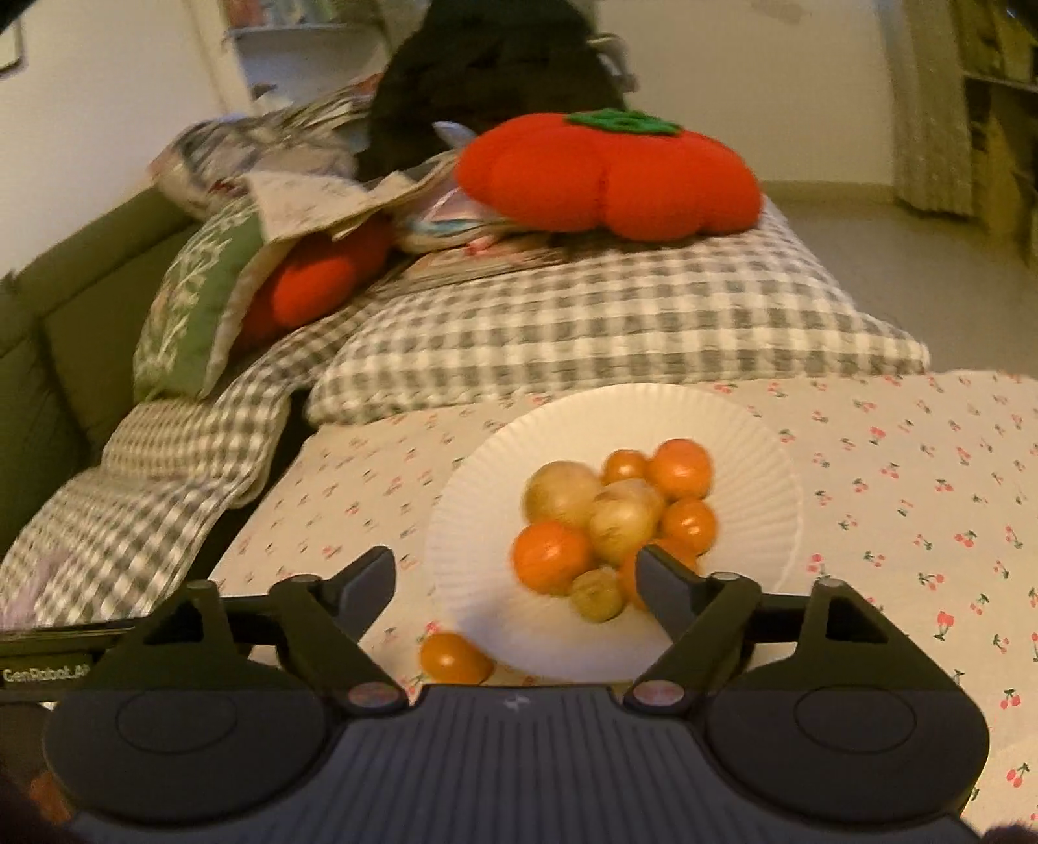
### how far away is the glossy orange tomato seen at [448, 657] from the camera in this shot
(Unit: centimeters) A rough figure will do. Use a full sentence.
The glossy orange tomato seen at [448, 657] lies at roughly 23cm from the camera.

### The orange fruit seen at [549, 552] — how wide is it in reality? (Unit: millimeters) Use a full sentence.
To fit around the orange fruit seen at [549, 552], the fingers should spread 38mm.

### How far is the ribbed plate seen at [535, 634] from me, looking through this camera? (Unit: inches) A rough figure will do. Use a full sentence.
Seen from the camera, the ribbed plate seen at [535, 634] lies at a depth of 9in.

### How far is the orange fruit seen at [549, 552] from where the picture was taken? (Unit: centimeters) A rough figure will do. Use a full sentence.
In camera coordinates, the orange fruit seen at [549, 552] has a depth of 23cm.

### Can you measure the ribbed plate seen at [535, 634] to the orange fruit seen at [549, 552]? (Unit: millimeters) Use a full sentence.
The direct distance between the ribbed plate seen at [535, 634] and the orange fruit seen at [549, 552] works out to 41mm.

